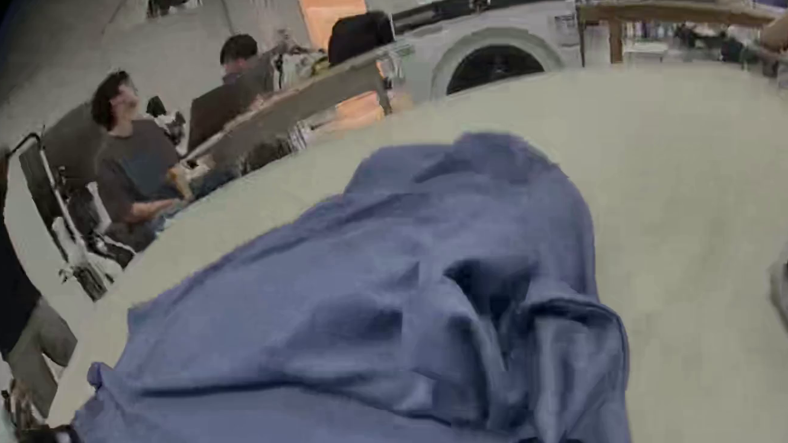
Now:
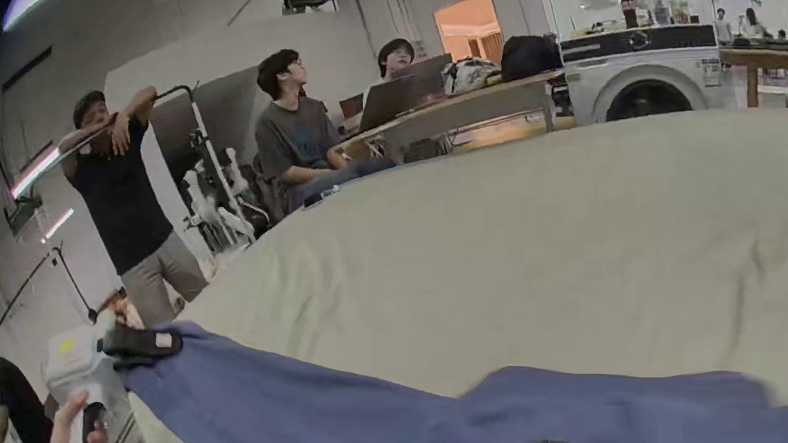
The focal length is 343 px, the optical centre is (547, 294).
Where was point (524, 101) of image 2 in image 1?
[355, 85]
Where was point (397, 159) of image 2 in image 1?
[236, 170]
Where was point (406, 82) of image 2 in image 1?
[236, 84]
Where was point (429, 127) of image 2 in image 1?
[262, 129]
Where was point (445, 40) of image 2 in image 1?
[309, 24]
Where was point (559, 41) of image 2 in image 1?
[390, 13]
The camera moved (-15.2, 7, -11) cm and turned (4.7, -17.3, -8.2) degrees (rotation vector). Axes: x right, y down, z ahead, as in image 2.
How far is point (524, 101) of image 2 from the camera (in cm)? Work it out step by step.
Match in image 1: (355, 85)
Lens distortion: too large to triangulate
Depth by eye ≈ 115.6 cm
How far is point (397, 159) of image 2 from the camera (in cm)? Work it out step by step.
Match in image 1: (236, 170)
Lens distortion: too large to triangulate
Depth by eye ≈ 150.9 cm
